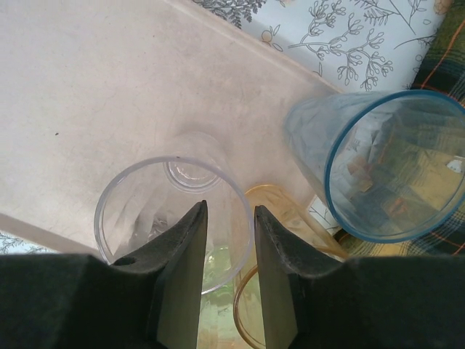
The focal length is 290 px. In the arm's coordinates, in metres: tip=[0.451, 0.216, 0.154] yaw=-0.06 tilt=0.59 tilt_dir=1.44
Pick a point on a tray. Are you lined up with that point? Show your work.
Tray: at (87, 94)
Where the gripper would land: (225, 154)
Gap right in the picture: about -0.124 m
Gap up in the picture: about 0.057 m
Picture right, in the arm's axes = (cos(yaw), sin(yaw)) = (cos(-0.06), sin(-0.06)) = (0.998, -0.060)
Picture up, in the arm's axes = (-sin(yaw), cos(yaw)) = (0.060, 0.998)
Move = gap right * picture right + gap up * picture up = -0.124 * (0.998, -0.060) + 0.057 * (0.060, 0.998) = (-0.120, 0.064) m
New position = tip + move = (0.451, 0.216) + (-0.120, 0.064) = (0.331, 0.280) m
Length of the move = sqrt((-0.120)^2 + 0.064^2) = 0.136 m
Lined up (within 0.02 m)? 0.136 >= 0.02, so no
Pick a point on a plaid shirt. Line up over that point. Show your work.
Plaid shirt: at (443, 43)
Where the gripper would land: (225, 154)
Gap right in the picture: about 0.189 m
Gap up in the picture: about 0.102 m
Picture right, in the arm's axes = (cos(yaw), sin(yaw)) = (cos(-0.06), sin(-0.06)) = (0.998, -0.060)
Picture up, in the arm's axes = (-sin(yaw), cos(yaw)) = (0.060, 0.998)
Move = gap right * picture right + gap up * picture up = 0.189 * (0.998, -0.060) + 0.102 * (0.060, 0.998) = (0.195, 0.090) m
New position = tip + move = (0.451, 0.216) + (0.195, 0.090) = (0.646, 0.306) m
Length of the move = sqrt(0.195^2 + 0.090^2) = 0.215 m
Lined up already (within 0.02 m)? 0.215 >= 0.02, so no
